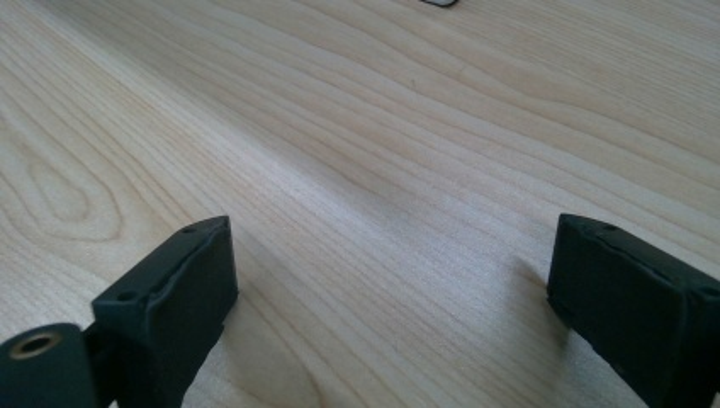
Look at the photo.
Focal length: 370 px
1. What depth would a depth sensor at the camera report for the surface at column 534, row 361? I need it in millimeters. Leave out the unit.
94
2. please estimate depth for the surface at column 101, row 245
I need it in millimeters. Leave out the unit.
110
3. I'd like the distance from the camera to the surface at column 36, row 84. I need it in millimeters. Leave out the unit.
141
